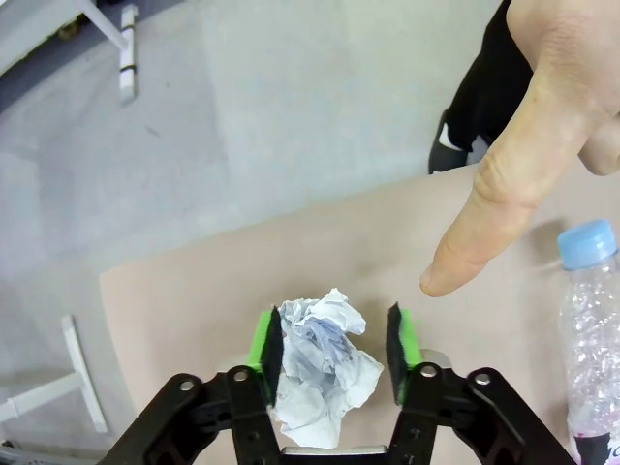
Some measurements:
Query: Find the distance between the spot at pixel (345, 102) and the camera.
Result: 41.7 in.
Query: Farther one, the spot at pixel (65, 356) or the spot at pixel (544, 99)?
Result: The spot at pixel (65, 356).
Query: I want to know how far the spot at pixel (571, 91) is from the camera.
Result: 2.7 in.
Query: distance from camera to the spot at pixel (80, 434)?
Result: 42.8 in.
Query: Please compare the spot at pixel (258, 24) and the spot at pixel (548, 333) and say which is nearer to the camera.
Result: The spot at pixel (548, 333).
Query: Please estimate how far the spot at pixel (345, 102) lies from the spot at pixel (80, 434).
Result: 65.7 in.
